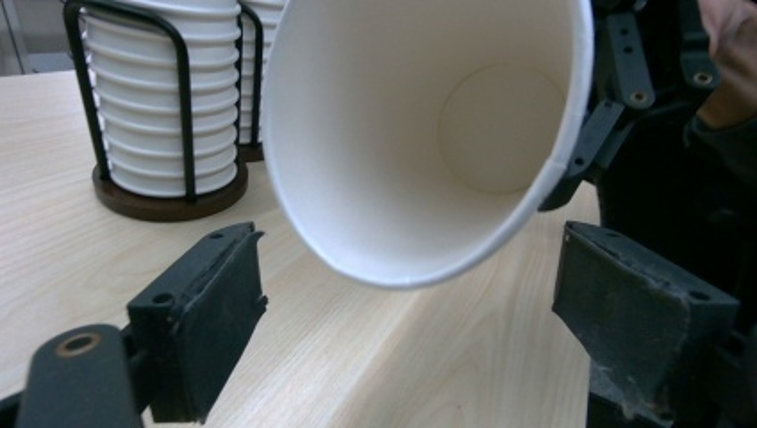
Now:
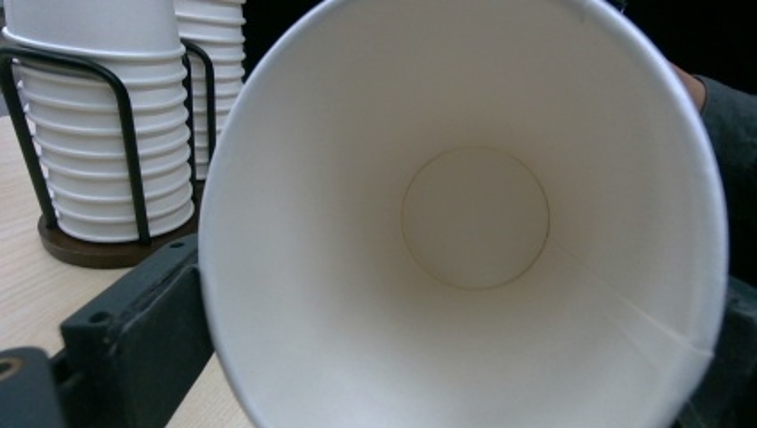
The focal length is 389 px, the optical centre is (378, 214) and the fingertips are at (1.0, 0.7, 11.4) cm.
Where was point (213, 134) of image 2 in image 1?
[257, 98]
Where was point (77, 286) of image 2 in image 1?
[128, 235]
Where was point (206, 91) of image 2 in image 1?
[254, 55]
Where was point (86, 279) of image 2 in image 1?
[136, 229]
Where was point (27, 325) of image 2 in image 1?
[85, 267]
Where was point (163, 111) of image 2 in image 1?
[216, 70]
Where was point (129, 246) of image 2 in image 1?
[176, 202]
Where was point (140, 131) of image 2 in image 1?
[194, 87]
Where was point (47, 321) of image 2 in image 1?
[102, 265]
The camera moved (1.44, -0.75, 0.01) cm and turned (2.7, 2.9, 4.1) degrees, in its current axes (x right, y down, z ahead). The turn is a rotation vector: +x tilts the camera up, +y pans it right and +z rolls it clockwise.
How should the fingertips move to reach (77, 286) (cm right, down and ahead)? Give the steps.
Same point in image 1: (128, 235)
Lens distortion: small
With the camera's turn undone = (128, 235) rotated by (-2.7, -2.9, -4.1) degrees = (101, 274)
Parallax in x = 101 − 77 = 24 px
Pixels from centre = 101 − 378 = -277 px
Depth = (focal length × move right − pixels from centre × move ahead) ÷ parallax = (389 × 1.44 − (-277) × 0.01) ÷ 24 = (560.16 − (-2.77)) ÷ 24 = 562.93 ÷ 24 = 23.5 cm
Right of the camera ≈ -18.4 cm
Down from the camera ≈ 4.4 cm
From the fingertips = (right, down, depth) − fingertips = (-18.4, 4.4, 23.5) − (1.0, 0.7, 11.4) = (-19.4, 3.7, 12.1) cm
Would the fingertips close on that exact spot? no
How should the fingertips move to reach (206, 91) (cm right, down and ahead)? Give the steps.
Same point in image 1: (254, 55)
Lens distortion: small
With the camera's turn undone = (254, 55) rotated by (-2.7, -2.9, -4.1) degrees = (224, 83)
Parallax in x = 224 − 206 = 18 px
Pixels from centre = 224 − 378 = -154 px
Depth = (focal length × move right − pixels from centre × move ahead) ÷ parallax = (389 × 1.44 − (-154) × 0.01) ÷ 18 = (560.16 − (-1.54)) ÷ 18 = 561.7 ÷ 18 = 31.2 cm
Right of the camera = (x − centre x) × depth ÷ focal length = (206 − 378) × 31.2 ÷ 389 = -13.8 cm
Down from the camera = (y − centre y) × depth ÷ focal length = (91 − 214) × 31.2 ÷ 389 = -9.9 cm
From the fingertips = (right, down, depth) − fingertips = (-13.8, -9.9, 31.2) − (1.0, 0.7, 11.4) = (-14.8, -10.6, 19.8) cm
Would the fingertips close on that exact spot? no
